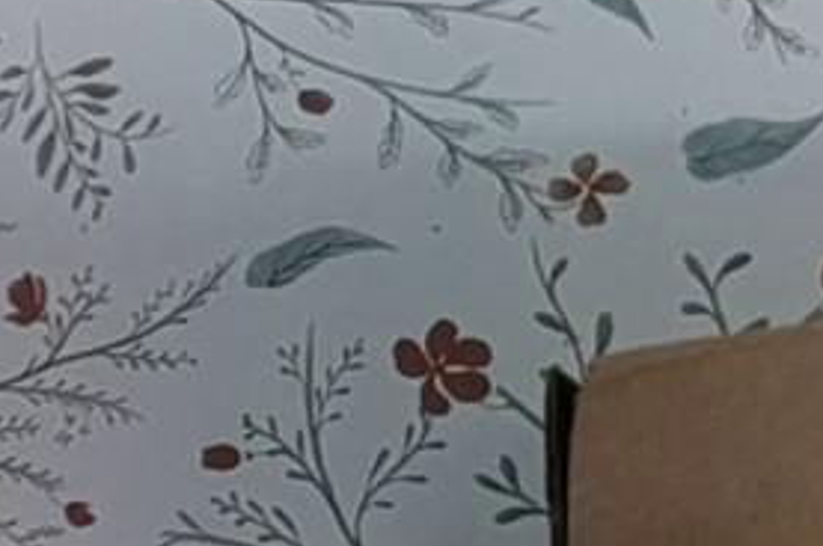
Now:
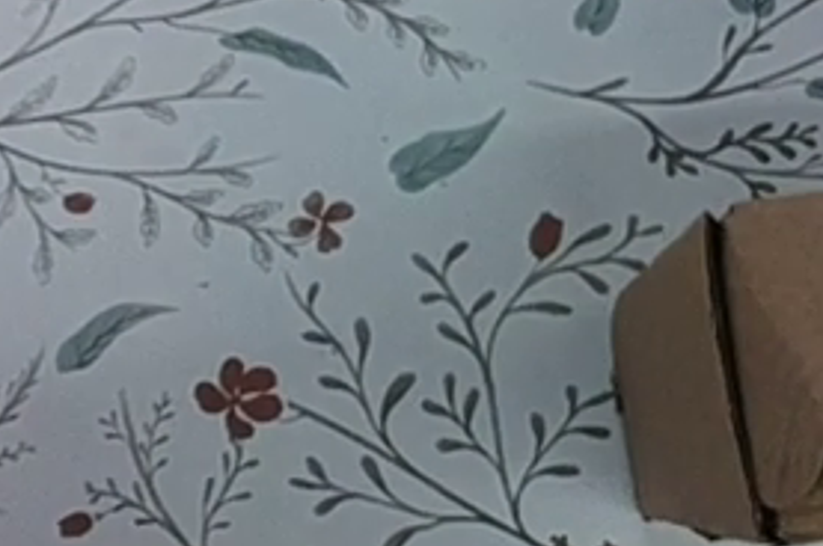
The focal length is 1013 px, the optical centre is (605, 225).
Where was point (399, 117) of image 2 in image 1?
[706, 90]
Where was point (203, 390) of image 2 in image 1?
[404, 347]
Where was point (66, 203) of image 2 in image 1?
[301, 98]
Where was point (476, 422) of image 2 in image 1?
hidden
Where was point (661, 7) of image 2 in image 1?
out of view
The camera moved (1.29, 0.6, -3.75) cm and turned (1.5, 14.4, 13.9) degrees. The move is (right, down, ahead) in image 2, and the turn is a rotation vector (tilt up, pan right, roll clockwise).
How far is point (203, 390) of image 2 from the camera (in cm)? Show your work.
In image 1: (404, 347)
Lens distortion: too large to triangulate
Depth ≈ 22.0 cm
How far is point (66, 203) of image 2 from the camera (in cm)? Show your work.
In image 1: (301, 98)
Lens distortion: too large to triangulate
Depth ≈ 22.6 cm
